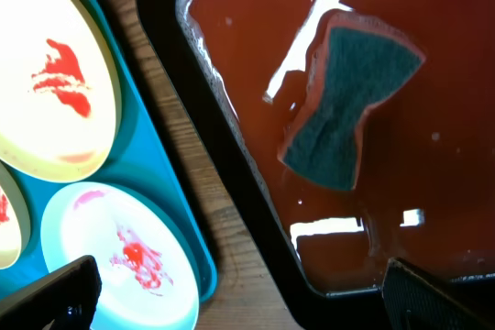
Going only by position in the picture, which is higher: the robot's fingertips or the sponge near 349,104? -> the sponge near 349,104
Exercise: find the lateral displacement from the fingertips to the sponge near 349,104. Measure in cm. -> right: 5.9 centimetres
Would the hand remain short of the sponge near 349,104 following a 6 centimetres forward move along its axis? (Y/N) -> Y
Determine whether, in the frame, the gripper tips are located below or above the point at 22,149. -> below
